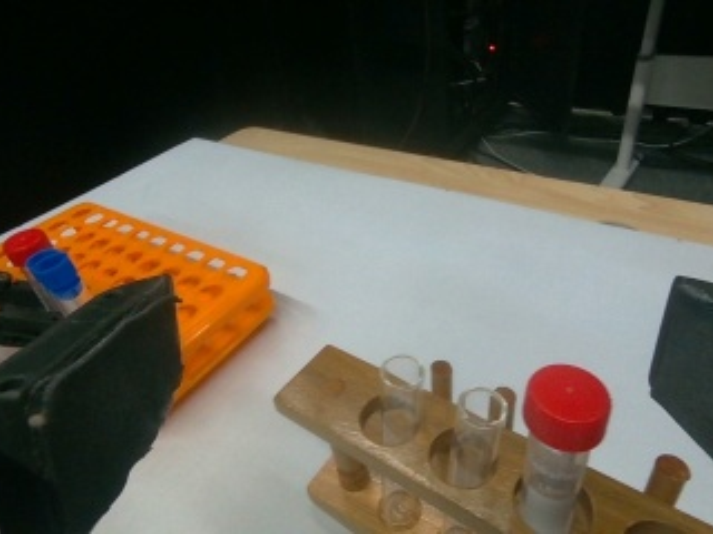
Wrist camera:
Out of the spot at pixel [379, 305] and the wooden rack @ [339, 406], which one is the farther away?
It would be the spot at pixel [379, 305].
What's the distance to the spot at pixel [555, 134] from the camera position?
The camera is 166.3 cm from the spot at pixel [555, 134].
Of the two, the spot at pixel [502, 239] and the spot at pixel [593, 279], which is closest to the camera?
The spot at pixel [593, 279], it seems.
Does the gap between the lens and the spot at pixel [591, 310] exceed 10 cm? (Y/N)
Y.
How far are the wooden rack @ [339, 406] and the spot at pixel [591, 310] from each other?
About 21.4 cm.
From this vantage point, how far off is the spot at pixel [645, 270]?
Estimated at 34.5 cm.
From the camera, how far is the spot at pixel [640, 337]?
About 29.8 cm from the camera.
